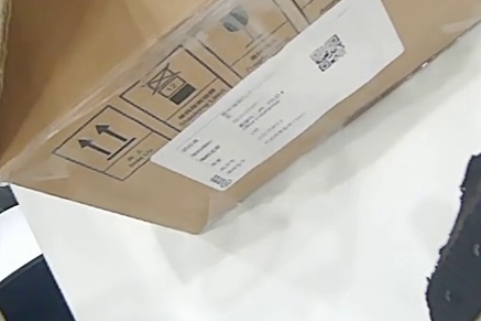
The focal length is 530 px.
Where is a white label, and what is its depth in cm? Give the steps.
Position in the image: (351, 42)
Opposite edges: (187, 176), (386, 14)
Apparent size = √((386 - 187)² + (176 - 14)²) = 257 px
Real size ≈ 13.0 cm
Distance from the camera = focal length × real size / apparent size = 530 × 13.0 / 257 = 26.8 cm
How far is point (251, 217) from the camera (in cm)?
33.0
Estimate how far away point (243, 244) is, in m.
0.33
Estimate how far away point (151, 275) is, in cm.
35.2
